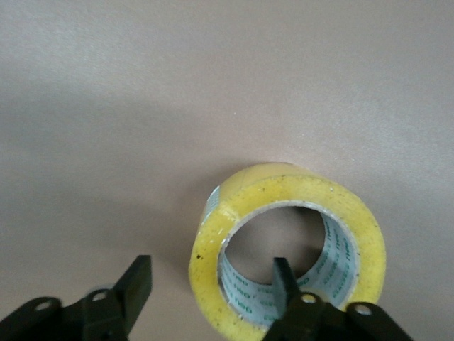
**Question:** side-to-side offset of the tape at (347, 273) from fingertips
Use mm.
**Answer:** Right by 80 mm

